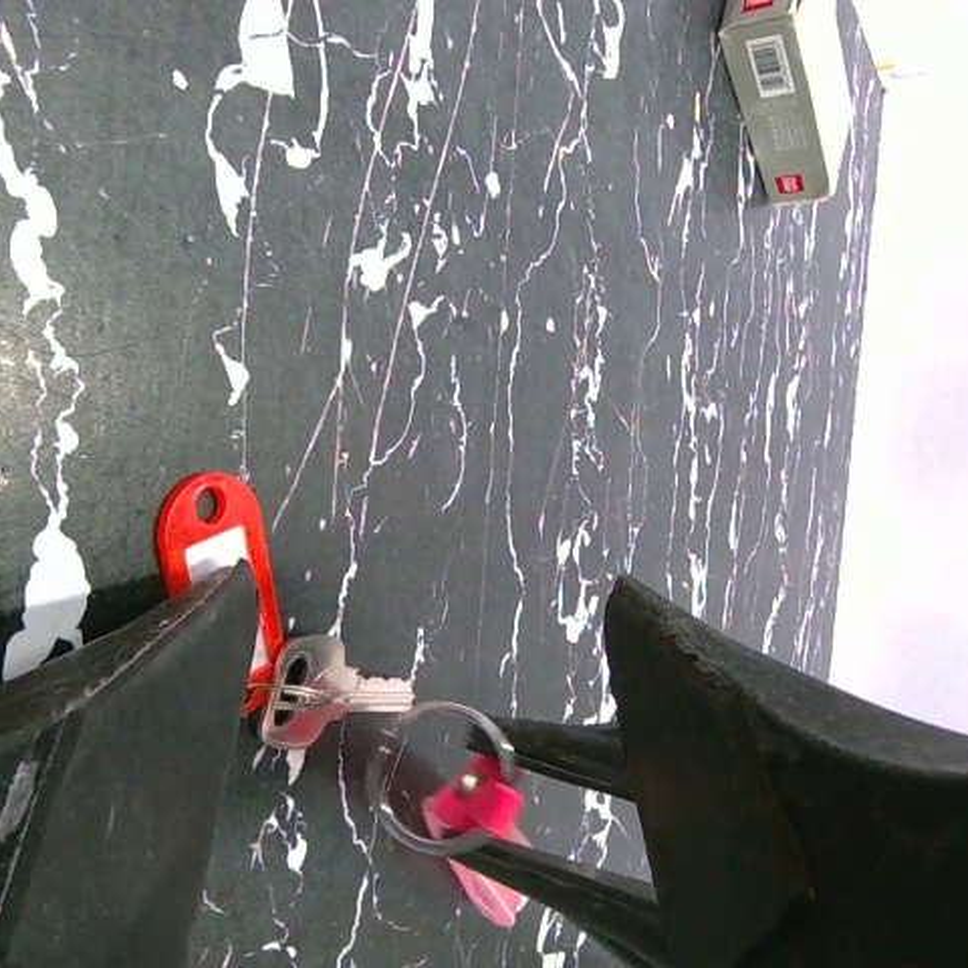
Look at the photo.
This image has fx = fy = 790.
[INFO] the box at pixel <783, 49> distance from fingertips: 31.8 cm
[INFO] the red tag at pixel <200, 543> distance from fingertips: 4.2 cm
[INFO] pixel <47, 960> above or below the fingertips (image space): below
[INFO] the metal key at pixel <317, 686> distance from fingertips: 3.8 cm
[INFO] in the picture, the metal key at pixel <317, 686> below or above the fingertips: below
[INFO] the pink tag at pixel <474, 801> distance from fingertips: 5.1 cm
